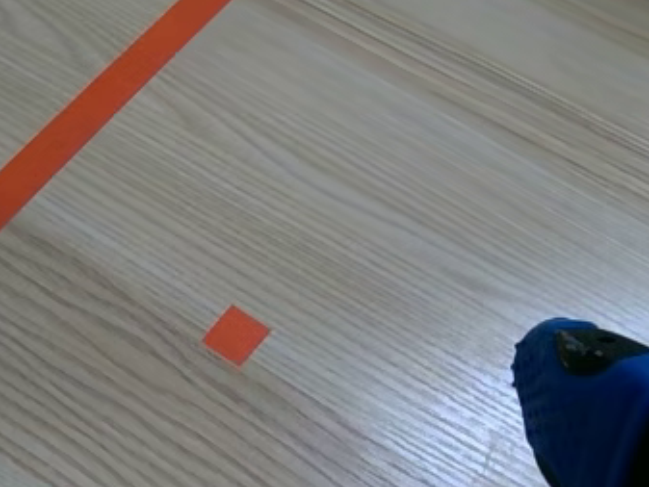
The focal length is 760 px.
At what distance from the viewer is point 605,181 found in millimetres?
364

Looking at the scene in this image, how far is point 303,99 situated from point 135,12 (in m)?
0.095

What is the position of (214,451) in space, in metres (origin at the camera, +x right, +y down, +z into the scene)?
(-0.041, 0.078, 0.275)

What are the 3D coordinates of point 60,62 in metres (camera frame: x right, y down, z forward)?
(-0.123, -0.084, 0.359)

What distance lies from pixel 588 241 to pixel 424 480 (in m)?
0.139

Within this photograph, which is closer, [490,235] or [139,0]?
[490,235]

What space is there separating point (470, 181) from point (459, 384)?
0.101 m

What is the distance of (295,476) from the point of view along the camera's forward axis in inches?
10.79

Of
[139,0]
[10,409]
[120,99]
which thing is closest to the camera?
[10,409]

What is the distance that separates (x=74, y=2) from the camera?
37.9 cm

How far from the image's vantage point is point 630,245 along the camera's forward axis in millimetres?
347

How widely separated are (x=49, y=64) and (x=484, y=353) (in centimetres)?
23.8

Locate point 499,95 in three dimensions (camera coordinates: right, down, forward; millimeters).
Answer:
(86, -73, 384)

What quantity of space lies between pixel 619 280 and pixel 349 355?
12.9 centimetres

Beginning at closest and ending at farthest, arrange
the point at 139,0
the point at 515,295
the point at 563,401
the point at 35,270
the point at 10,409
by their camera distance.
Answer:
the point at 563,401, the point at 10,409, the point at 35,270, the point at 515,295, the point at 139,0

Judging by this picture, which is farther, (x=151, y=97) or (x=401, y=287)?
(x=151, y=97)

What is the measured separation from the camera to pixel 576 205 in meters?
0.356

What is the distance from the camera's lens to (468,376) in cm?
30.4

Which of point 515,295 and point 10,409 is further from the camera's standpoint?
point 515,295

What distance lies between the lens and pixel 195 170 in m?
0.338

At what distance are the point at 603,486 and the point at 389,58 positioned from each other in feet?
1.043

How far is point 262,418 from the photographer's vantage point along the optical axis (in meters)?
0.284

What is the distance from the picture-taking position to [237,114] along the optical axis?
0.357 metres
